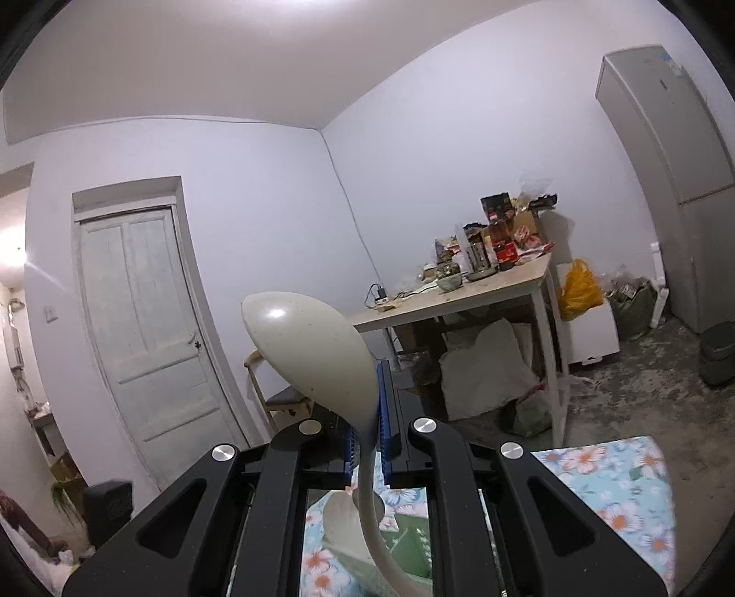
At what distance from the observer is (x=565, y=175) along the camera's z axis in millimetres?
1538

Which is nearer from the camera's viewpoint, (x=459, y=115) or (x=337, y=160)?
(x=459, y=115)

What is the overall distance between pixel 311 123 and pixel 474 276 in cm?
263.5

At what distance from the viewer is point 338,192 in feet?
9.40

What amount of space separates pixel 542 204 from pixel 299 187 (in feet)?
6.89

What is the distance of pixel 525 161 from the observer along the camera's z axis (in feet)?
5.62

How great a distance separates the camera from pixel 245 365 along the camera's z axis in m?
1.64

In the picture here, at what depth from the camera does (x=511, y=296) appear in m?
0.83

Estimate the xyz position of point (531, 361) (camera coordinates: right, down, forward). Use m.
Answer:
(0.891, 0.337, 1.322)

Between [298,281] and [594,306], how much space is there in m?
2.16

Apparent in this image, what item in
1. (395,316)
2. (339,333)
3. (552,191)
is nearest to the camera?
(339,333)

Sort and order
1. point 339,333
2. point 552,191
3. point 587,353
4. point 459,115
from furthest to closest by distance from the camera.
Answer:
point 459,115 > point 552,191 > point 587,353 > point 339,333

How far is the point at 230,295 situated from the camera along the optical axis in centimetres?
181.4

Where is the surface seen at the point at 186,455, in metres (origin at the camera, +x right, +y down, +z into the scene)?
(-1.248, 1.078, 1.437)

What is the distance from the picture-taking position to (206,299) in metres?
1.68

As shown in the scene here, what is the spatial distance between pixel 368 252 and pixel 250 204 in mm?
1287

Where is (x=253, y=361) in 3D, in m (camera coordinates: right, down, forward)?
(-0.750, 0.411, 1.732)

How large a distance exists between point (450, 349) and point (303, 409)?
89.7cm

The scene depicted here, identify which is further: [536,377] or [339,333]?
[536,377]

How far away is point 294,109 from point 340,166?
838 millimetres

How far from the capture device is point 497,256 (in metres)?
1.26

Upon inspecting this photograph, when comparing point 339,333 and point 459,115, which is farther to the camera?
point 459,115

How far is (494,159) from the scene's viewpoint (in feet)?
6.12
